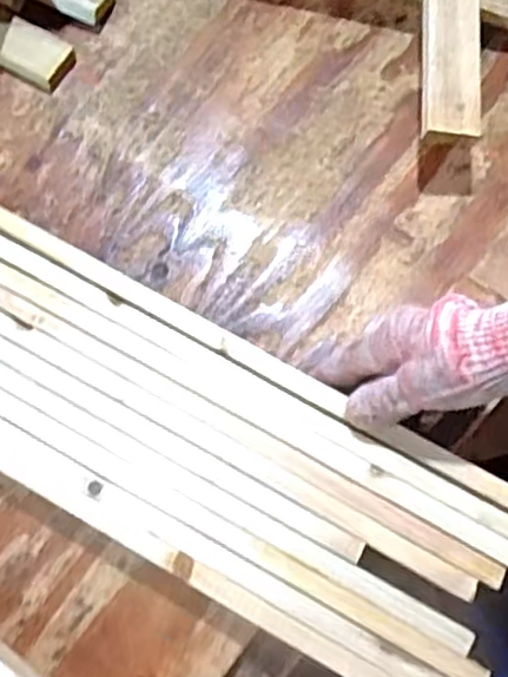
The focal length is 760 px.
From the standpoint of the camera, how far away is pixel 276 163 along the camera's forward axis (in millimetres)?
594

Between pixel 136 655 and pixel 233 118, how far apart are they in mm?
399

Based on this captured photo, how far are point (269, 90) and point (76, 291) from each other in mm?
232

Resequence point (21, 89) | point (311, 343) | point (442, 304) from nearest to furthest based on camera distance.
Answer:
point (442, 304) → point (311, 343) → point (21, 89)

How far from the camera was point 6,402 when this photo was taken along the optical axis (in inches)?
19.95

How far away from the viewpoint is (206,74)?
2.026 ft

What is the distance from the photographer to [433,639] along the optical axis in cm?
46.6

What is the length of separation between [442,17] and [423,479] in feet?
1.116

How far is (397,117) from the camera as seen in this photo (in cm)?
60.2

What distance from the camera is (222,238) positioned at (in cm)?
57.8

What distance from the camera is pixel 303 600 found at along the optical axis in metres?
0.472

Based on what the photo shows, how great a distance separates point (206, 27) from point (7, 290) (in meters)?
0.284

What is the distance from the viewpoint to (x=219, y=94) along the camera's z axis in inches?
24.04

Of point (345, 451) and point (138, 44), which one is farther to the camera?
point (138, 44)

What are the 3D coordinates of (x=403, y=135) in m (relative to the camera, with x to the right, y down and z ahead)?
(0.118, -0.161, 0.599)

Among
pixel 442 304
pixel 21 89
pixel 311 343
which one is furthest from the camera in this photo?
pixel 21 89

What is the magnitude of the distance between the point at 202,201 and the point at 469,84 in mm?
214

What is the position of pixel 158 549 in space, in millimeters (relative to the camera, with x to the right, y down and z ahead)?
(-60, 131, 482)

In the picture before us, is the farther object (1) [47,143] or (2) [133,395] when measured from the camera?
(1) [47,143]

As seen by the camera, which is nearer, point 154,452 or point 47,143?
point 154,452

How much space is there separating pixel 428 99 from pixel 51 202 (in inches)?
11.67

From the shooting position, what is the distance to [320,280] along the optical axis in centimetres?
56.9

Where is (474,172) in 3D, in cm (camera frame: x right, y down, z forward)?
(17.0, -12.8, 58.8)
